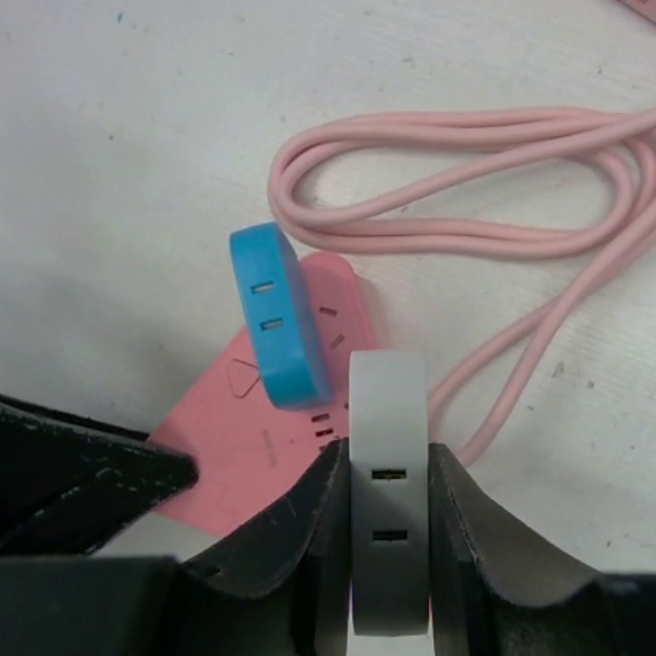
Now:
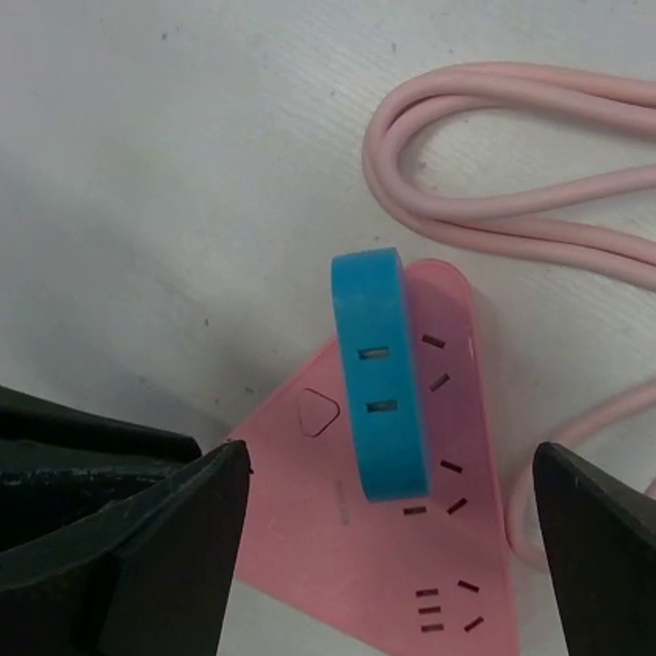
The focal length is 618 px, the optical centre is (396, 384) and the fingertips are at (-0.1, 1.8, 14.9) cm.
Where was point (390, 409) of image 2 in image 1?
[278, 326]
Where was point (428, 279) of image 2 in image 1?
[319, 265]
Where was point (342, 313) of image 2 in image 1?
[238, 266]
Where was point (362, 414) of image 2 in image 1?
[258, 333]
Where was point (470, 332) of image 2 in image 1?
[357, 304]
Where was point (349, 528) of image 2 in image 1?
[277, 468]
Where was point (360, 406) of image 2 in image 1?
[256, 327]
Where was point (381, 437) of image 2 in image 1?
[274, 351]
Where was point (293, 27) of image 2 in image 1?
[207, 116]
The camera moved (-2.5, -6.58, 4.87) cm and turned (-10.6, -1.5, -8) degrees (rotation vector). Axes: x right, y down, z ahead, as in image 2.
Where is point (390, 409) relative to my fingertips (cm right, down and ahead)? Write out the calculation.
Match in image 1: (278, 326)
Lens distortion: small
Corrected for the turn = (278, 326) rotated by (10.6, 1.5, 8) degrees = (308, 193)
Disparity in y = 193 - 409 = -216 px
Pixels from centre = 193 - 384 = -191 px
Depth = (focal length · move down - pixels from centre · move ahead) / disparity = (618 · (-6.58) - (-191) · 4.87) / (-216) = (-4066.44 - (-930.17)) / (-216) = -3136.27 / (-216) = 14.5 cm
Right of the camera = (x - centre x) · depth / focal length = (390 - 396) · 14.5 / 618 = -0.1 cm
Down from the camera = (y - centre y) · depth / focal length = (409 - 384) · 14.5 / 618 = 0.6 cm
Offset = (right, down, depth) - fingertips = (-0.1, 0.6, 14.5) - (-0.1, 1.8, 14.9) = (0.0, -1.2, -0.4) cm
Would closing now pinch that exact spot? maybe
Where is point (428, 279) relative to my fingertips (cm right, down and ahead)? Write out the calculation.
Match in image 1: (319, 265)
Lens distortion: small
Corrected for the turn = (319, 265) rotated by (10.6, 1.5, 8) degrees = (358, 132)
Disparity in y = 132 - 279 = -147 px
Pixels from centre = 132 - 384 = -252 px
Depth = (focal length · move down - pixels from centre · move ahead) / disparity = (618 · (-6.58) - (-252) · 4.87) / (-147) = (-4066.44 - (-1227.24)) / (-147) = -2839.2 / (-147) = 19.3 cm
Right of the camera = (x - centre x) · depth / focal length = (428 - 396) · 19.3 / 618 = 1.0 cm
Down from the camera = (y - centre y) · depth / focal length = (279 - 384) · 19.3 / 618 = -3.3 cm
Offset = (right, down, depth) - fingertips = (1.0, -3.3, 19.3) - (-0.1, 1.8, 14.9) = (1.1, -5.1, 4.4) cm
Would closing now pinch that exact spot? no
